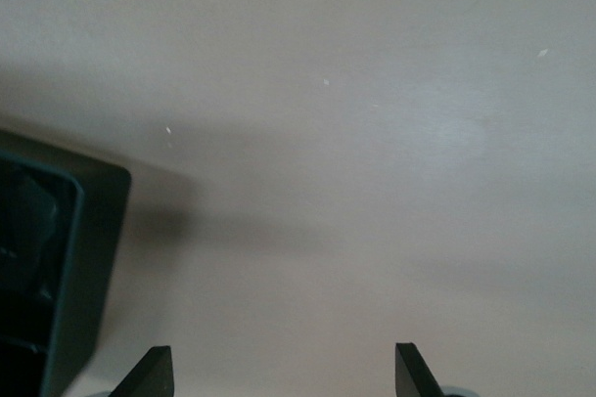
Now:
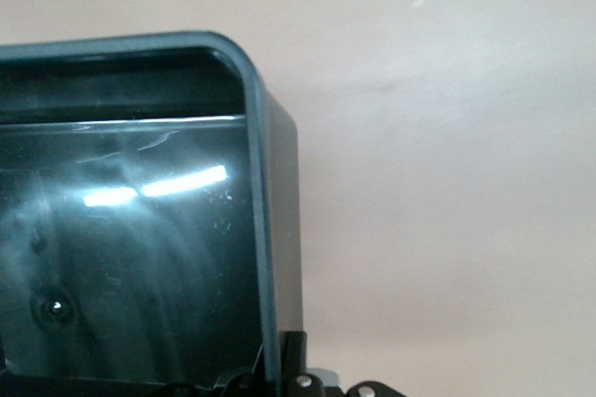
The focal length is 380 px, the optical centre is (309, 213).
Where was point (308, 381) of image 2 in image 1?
on the gripper
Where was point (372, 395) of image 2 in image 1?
out of view
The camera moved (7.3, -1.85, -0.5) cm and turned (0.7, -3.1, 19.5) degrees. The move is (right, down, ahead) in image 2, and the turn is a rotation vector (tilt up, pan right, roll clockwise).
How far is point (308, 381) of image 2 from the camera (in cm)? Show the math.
Same point in image 1: it moves with the camera, so can't triangulate
Depth by eye ≈ 11.7 cm
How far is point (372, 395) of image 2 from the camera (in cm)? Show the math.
Same point in image 1: out of view, so can't triangulate
Depth by eye ≈ 10.6 cm
